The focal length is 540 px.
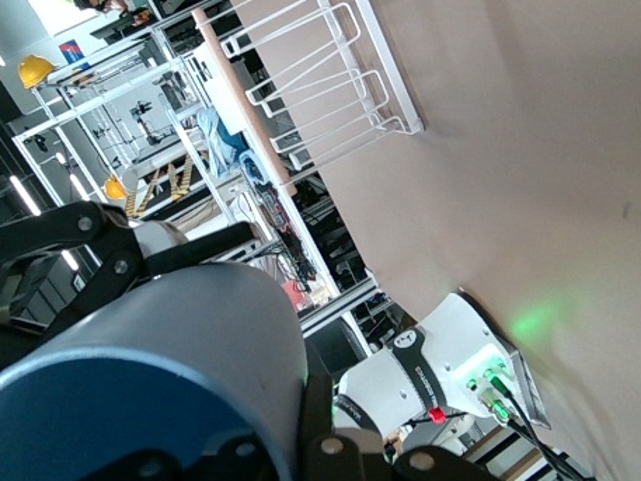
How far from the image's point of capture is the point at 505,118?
48.6 cm

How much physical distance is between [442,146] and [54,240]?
523 mm

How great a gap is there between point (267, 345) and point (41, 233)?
10.9 cm

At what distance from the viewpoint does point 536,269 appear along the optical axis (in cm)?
59.8

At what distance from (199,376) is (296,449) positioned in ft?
0.101

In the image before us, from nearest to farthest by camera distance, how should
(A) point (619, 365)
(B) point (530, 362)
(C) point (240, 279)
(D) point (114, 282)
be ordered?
1. (C) point (240, 279)
2. (D) point (114, 282)
3. (A) point (619, 365)
4. (B) point (530, 362)

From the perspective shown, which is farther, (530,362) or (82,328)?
(530,362)

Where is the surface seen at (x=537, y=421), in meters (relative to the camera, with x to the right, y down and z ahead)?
(0.351, 0.291, 0.879)

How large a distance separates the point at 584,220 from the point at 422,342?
0.440 m

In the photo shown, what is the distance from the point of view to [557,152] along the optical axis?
0.443 meters

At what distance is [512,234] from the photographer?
607 millimetres

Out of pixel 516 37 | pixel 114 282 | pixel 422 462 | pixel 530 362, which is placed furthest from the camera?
pixel 530 362

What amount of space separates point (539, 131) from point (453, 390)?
50.5 centimetres

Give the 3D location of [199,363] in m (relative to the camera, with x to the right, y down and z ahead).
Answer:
(-0.024, 0.025, 0.112)

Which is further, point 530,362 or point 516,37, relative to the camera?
point 530,362

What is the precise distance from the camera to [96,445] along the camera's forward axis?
157mm

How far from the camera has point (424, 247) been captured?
951mm

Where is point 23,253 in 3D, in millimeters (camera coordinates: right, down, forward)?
(-107, 4, 198)

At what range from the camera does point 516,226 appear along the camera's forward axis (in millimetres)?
583

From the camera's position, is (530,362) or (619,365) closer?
(619,365)

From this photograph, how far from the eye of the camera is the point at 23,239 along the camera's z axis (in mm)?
199

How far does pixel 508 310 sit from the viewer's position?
746mm

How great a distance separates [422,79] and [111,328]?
54.3 centimetres
